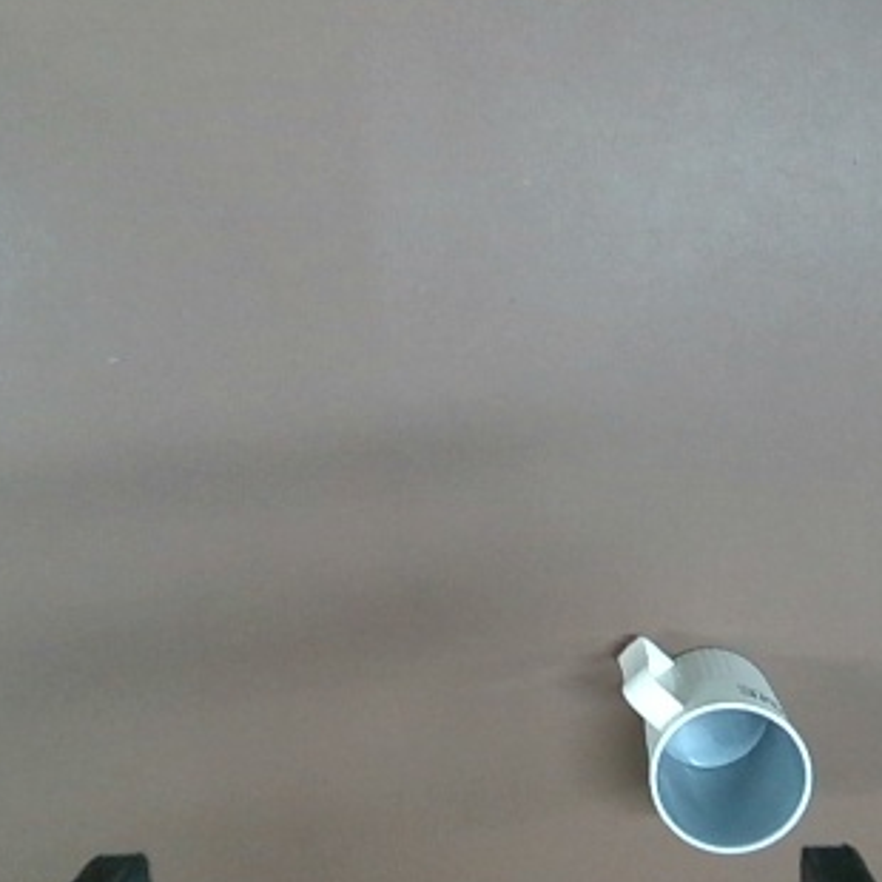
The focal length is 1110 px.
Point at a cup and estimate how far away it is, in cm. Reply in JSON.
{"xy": [726, 752], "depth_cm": 64.5}
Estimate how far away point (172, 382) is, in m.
0.63
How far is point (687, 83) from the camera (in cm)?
59.7
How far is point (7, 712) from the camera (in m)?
0.67
